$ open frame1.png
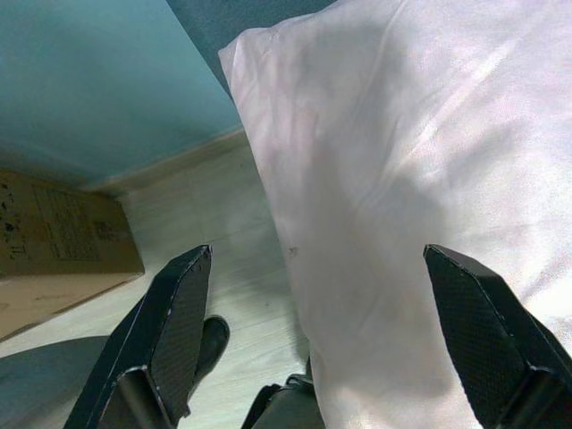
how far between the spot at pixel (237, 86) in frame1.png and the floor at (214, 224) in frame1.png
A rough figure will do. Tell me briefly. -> Looks like 50cm.
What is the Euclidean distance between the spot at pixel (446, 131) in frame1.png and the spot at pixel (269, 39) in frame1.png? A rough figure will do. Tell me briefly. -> About 16cm.
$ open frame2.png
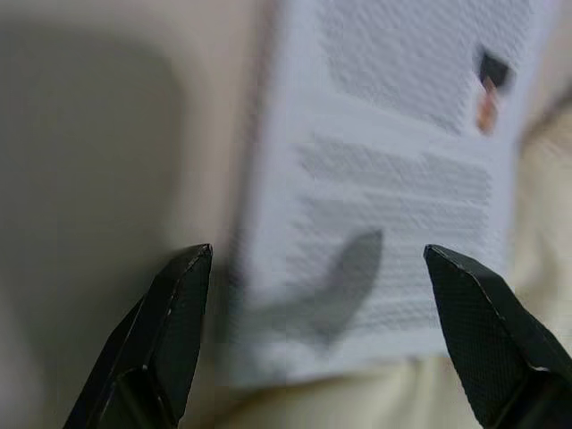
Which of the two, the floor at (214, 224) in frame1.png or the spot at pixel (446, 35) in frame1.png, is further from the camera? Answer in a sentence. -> The floor at (214, 224) in frame1.png, it's more distant.
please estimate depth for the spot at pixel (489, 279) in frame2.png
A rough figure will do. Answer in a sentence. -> I'd estimate 8cm.
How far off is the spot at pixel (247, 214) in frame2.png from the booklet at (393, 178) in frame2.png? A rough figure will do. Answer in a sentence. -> That's roughly 5cm.
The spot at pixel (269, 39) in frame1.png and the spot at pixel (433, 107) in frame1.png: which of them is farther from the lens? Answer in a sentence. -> The spot at pixel (269, 39) in frame1.png, it's more distant.
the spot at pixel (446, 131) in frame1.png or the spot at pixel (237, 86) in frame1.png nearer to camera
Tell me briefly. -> Going with the spot at pixel (446, 131) in frame1.png.
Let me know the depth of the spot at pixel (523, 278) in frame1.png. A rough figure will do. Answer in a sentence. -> The depth is 12cm.
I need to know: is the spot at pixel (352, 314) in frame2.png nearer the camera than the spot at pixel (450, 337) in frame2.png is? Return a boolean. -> false
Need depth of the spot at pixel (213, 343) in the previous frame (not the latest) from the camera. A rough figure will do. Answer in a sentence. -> It's 68cm away.
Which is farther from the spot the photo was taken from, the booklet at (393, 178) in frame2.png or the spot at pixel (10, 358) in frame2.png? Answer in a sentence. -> The booklet at (393, 178) in frame2.png sits farther back.
